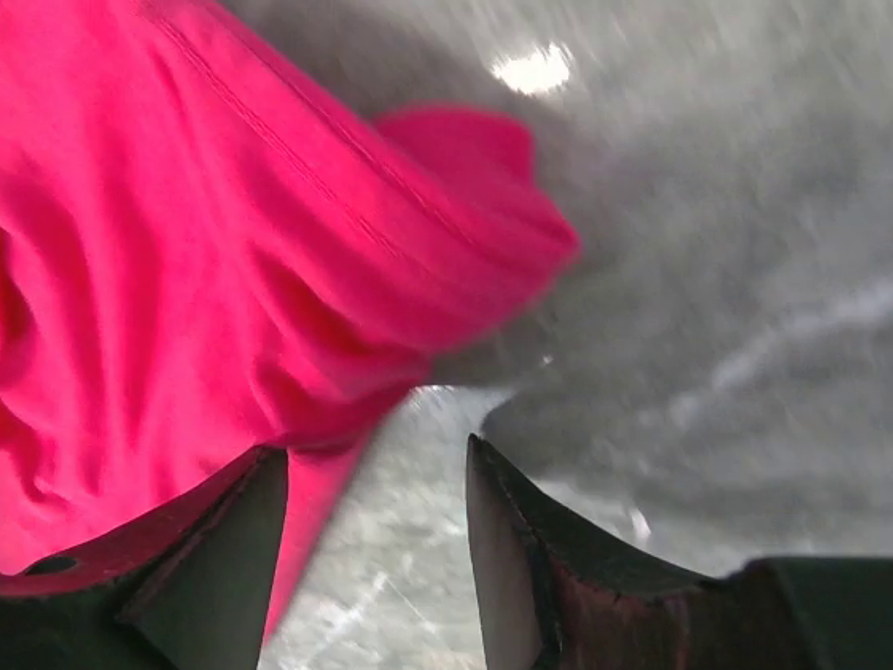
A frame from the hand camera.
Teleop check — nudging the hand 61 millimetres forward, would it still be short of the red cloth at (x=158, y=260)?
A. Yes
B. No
B

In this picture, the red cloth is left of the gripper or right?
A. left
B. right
A

